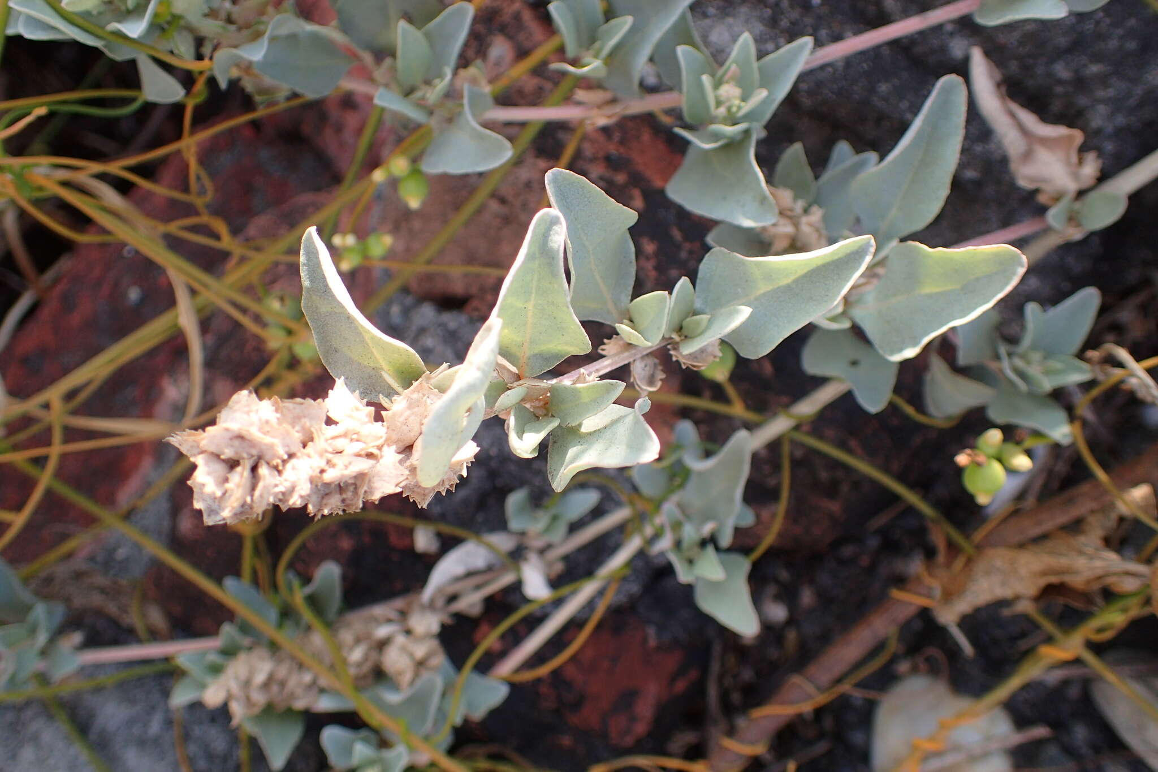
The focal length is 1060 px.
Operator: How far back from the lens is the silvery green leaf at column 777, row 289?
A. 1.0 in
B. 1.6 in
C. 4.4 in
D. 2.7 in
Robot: C
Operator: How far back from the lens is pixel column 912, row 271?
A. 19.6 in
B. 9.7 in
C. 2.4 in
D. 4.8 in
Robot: D
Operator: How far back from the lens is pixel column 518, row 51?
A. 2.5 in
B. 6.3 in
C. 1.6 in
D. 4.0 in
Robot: B
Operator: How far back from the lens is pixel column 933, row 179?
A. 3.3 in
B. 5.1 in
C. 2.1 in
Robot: B
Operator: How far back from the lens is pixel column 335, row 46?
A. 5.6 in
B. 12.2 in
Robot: A
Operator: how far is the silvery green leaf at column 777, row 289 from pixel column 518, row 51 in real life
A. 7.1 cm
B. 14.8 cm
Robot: A
